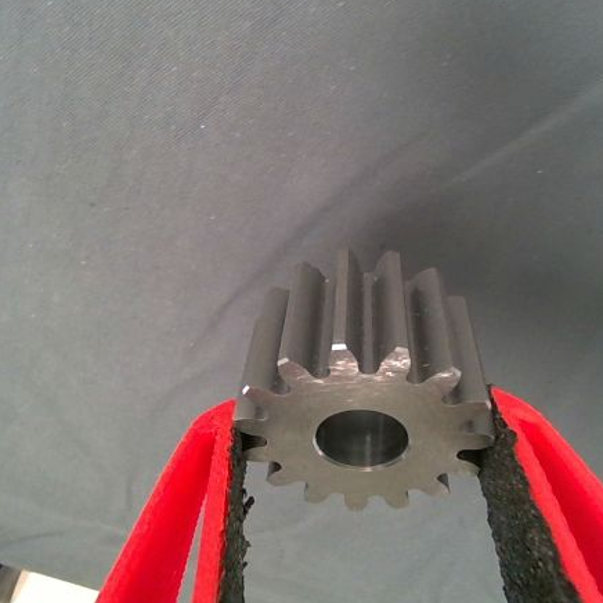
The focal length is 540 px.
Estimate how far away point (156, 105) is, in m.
0.154
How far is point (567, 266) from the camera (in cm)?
17.2
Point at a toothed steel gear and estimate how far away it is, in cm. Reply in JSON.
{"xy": [365, 397], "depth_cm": 8.1}
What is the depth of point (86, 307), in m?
0.192
